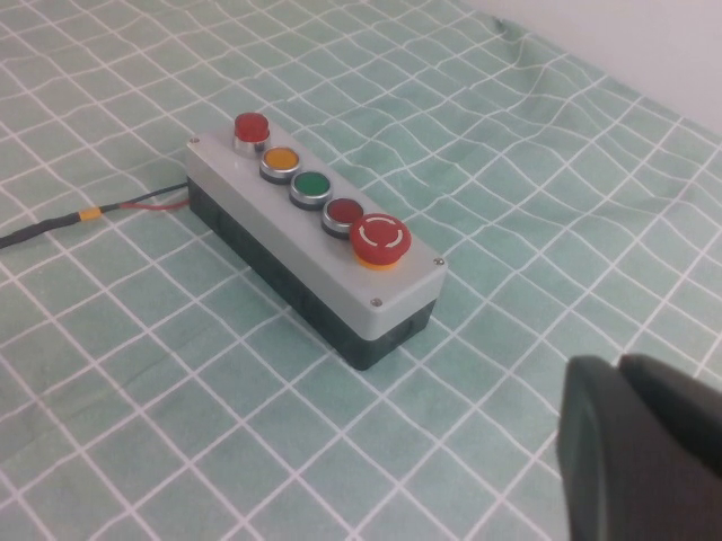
Prompt: What is the depth value of the surface at column 76, row 23? In centimetres, please.
Response: 70.7 cm

Prompt: Is the surface at column 521, row 278 further away from the camera than the surface at column 373, row 442?
Response: yes

Prompt: The surface at column 450, row 254 is how far from the surface at column 421, row 487? In centimetres, please.
Response: 19.8 cm

Prompt: Report the depth value at the surface at column 421, row 487. In centimetres, please.
Response: 41.1 cm

Prompt: Relative to the surface at column 450, row 254, how far back does the surface at column 513, row 169 sit? In centimetres, please.
Response: 9.1 cm

Prompt: How far back from the lens is the surface at column 153, row 167? In centimetres, please.
Response: 57.0 cm

